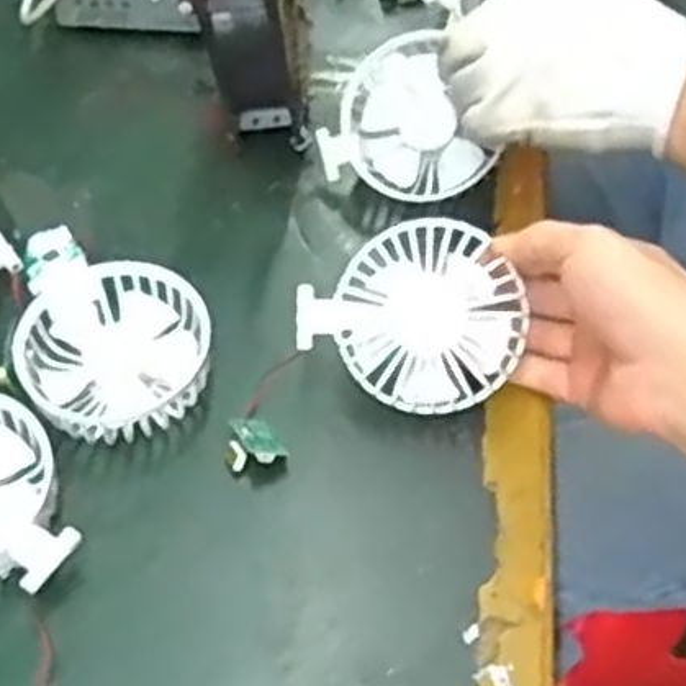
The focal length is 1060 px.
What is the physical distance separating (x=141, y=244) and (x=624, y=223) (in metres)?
0.364

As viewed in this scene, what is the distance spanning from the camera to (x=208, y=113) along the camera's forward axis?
24.34 inches

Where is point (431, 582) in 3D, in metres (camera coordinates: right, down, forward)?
(0.037, 0.101, 0.449)

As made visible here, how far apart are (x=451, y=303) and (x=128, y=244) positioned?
19.3 centimetres

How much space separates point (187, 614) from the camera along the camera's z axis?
437 mm

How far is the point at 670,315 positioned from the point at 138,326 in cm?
24.7

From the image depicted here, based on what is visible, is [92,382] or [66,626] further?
[92,382]

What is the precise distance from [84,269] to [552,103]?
0.780 feet

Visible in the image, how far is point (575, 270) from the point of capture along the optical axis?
43.1 cm

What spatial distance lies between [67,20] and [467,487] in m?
0.402

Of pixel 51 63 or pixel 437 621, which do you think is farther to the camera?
pixel 51 63

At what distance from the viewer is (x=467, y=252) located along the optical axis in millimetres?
491

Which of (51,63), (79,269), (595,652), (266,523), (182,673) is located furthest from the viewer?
(595,652)

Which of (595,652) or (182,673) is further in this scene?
(595,652)

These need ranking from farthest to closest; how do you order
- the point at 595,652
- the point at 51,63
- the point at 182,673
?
the point at 595,652 > the point at 51,63 > the point at 182,673

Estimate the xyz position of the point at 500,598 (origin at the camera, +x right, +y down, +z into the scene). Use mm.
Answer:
(65, 106, 445)

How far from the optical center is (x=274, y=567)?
452 mm

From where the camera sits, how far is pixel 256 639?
433mm

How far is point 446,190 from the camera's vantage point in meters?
0.560

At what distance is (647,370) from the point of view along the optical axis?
409 millimetres

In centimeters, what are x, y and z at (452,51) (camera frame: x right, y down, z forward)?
(5.3, -14.0, 50.7)

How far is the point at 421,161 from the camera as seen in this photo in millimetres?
561

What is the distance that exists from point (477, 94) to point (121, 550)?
0.872 feet
